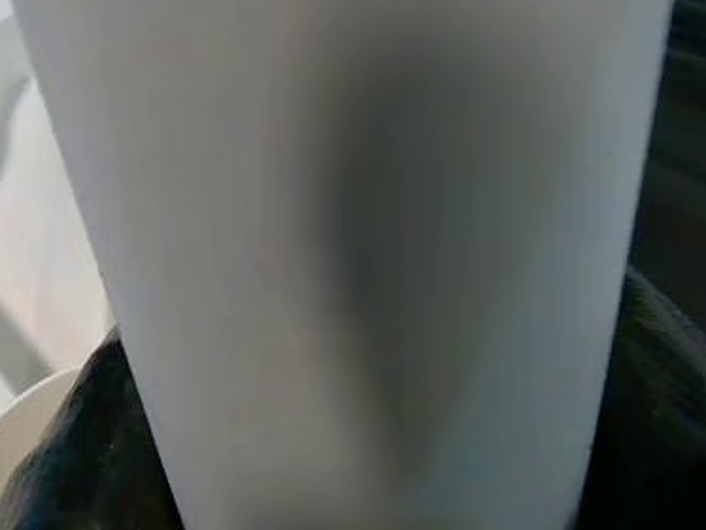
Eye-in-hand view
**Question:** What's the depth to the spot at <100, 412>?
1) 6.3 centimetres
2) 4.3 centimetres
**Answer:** 1)

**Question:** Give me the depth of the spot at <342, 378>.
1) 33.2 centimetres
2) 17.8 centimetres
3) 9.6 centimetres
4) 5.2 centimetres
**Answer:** 4)

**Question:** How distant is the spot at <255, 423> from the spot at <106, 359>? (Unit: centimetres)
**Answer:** 2.1 centimetres

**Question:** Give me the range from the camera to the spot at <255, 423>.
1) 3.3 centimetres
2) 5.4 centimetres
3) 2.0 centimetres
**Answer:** 2)

